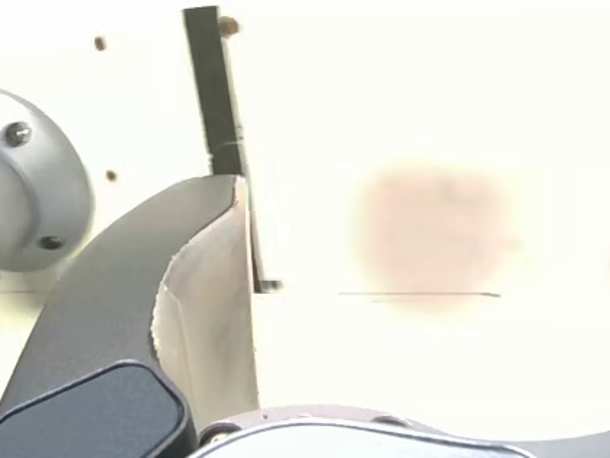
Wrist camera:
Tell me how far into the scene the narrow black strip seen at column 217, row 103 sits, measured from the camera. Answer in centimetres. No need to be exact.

26

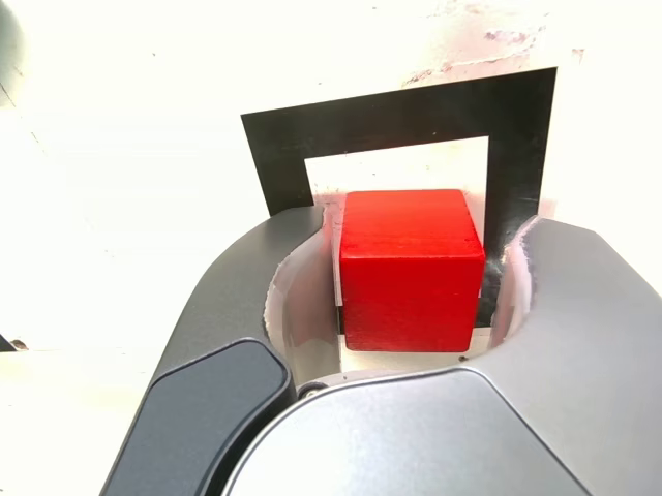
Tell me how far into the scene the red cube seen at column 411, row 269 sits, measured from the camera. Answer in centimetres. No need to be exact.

11

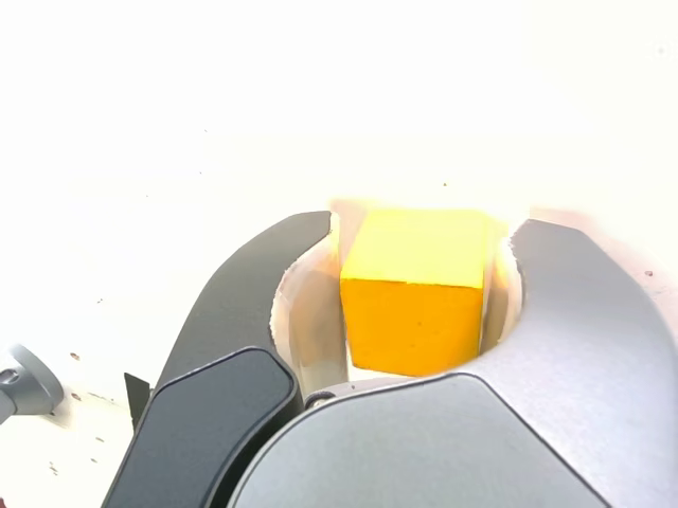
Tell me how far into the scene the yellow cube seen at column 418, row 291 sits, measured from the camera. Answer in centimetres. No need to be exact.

11

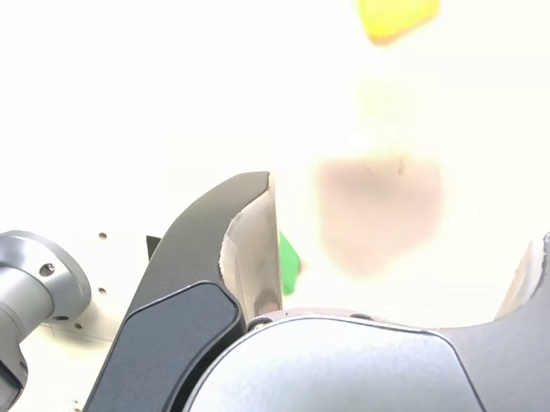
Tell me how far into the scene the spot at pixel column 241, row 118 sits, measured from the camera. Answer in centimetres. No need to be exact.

22

